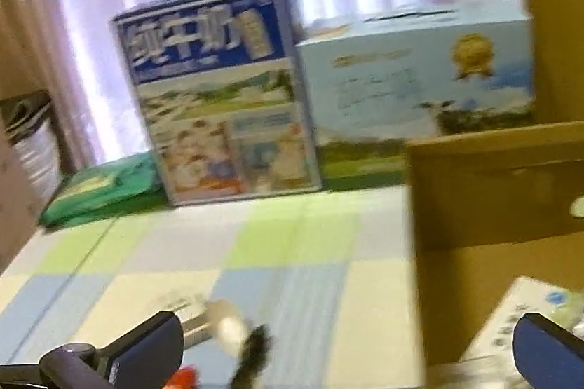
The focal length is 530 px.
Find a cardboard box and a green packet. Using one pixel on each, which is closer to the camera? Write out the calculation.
Cardboard box: pixel (429, 72), depth ≈ 59.5 cm
Green packet: pixel (125, 186), depth ≈ 70.6 cm
Depths: 59.5 < 70.6
Closer: cardboard box
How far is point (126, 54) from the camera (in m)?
0.607
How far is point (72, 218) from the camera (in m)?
0.716
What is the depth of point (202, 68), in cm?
61.5
